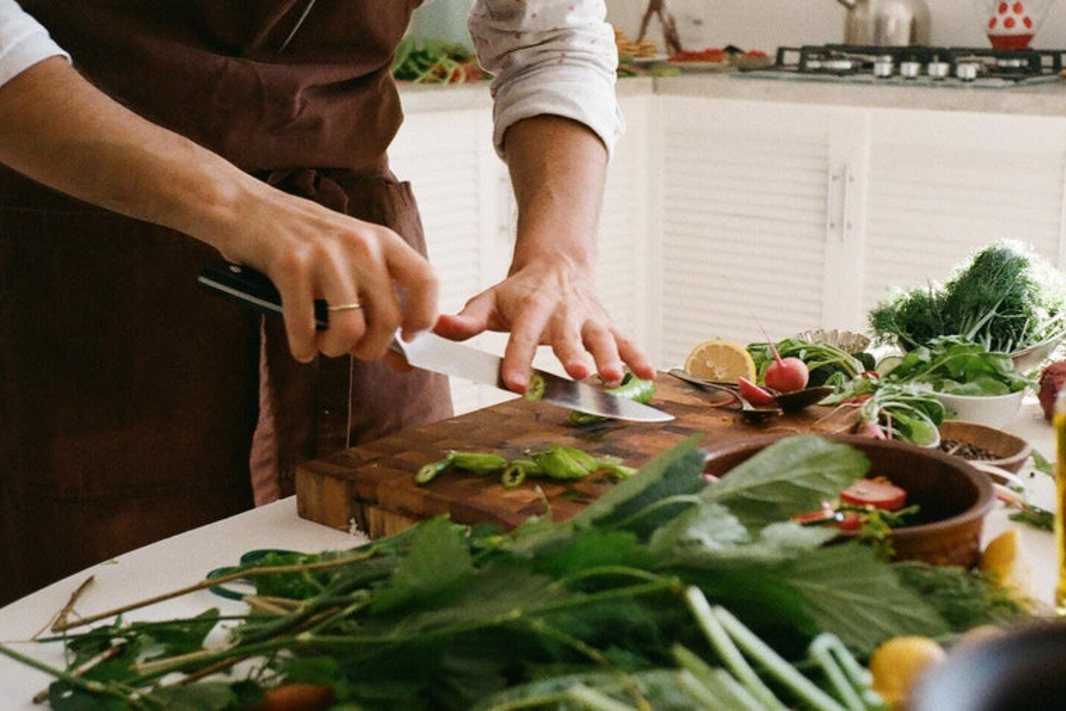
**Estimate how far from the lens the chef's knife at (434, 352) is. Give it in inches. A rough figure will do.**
about 59 in

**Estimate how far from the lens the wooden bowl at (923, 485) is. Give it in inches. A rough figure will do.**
about 51 in

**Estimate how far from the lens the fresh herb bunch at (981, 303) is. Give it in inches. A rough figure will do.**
about 73 in

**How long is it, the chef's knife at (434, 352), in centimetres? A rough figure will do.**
about 34 cm

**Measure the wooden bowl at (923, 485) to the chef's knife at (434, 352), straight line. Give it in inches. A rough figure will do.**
about 15 in

